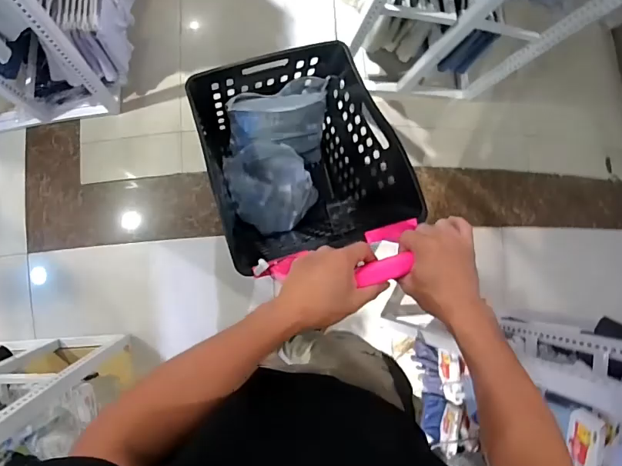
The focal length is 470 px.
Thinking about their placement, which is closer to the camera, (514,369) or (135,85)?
(514,369)

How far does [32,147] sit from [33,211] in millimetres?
251

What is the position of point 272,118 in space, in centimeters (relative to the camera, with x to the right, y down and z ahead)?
(-10.1, -31.5, 126.5)

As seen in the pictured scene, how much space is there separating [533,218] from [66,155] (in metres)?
1.786

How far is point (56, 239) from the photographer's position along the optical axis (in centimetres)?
146.4

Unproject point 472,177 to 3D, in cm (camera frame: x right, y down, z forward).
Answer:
(60.2, -22.4, 169.5)

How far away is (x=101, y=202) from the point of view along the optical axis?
4.971 ft

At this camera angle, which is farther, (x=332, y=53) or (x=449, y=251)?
(x=332, y=53)

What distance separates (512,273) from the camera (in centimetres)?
171.8

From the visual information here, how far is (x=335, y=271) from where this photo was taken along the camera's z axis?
49.8cm

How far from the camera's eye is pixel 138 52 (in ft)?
4.862

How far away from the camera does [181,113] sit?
155.3cm

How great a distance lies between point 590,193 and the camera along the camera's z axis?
1843mm

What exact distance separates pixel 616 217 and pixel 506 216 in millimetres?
693

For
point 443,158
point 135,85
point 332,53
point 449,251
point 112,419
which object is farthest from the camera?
point 443,158

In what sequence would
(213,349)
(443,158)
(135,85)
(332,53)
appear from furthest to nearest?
(443,158) → (135,85) → (332,53) → (213,349)

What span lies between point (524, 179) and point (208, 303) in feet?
4.205

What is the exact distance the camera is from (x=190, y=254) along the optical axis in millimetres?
1478

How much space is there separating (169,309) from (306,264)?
3.644 ft

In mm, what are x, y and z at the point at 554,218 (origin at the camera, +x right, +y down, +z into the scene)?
(1018, -96, 1797)

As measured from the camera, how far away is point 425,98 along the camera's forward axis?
166.4cm

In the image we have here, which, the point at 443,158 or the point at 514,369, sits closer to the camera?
the point at 514,369

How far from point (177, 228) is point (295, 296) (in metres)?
1.166
